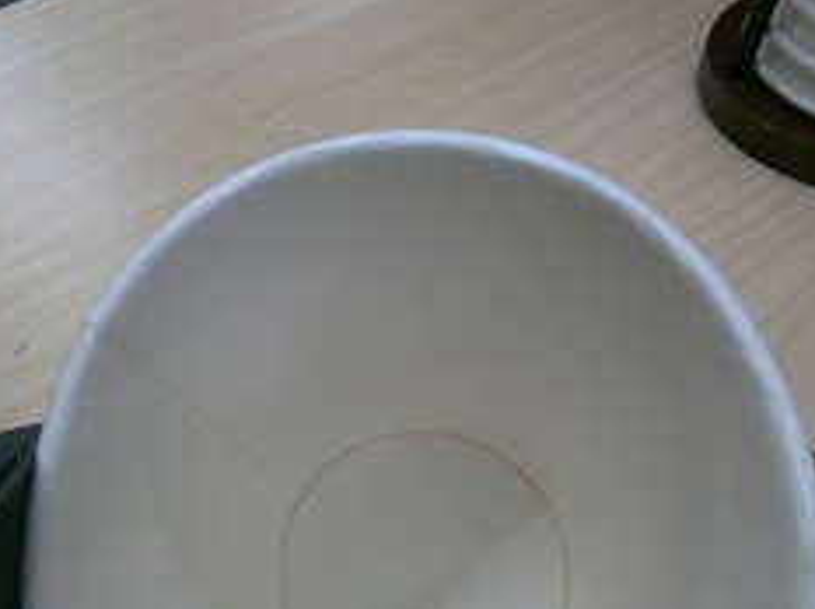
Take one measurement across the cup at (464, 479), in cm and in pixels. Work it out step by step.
Real size ≈ 7.6 cm
Edge pixels: (36, 479), (813, 479)
Apparent size = 813 - 36 = 777 px
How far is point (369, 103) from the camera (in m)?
0.273
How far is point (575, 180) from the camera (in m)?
0.081
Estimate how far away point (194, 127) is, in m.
0.279
